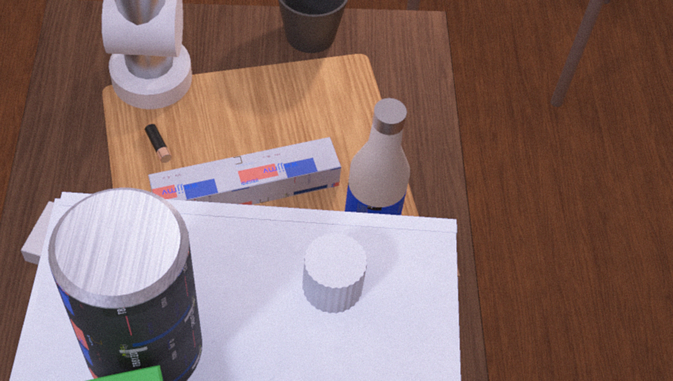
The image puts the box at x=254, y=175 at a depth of 105.0 centimetres.
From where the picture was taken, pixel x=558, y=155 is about 210.3 centimetres away.
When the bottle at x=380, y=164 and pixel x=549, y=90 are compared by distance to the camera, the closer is the bottle at x=380, y=164.
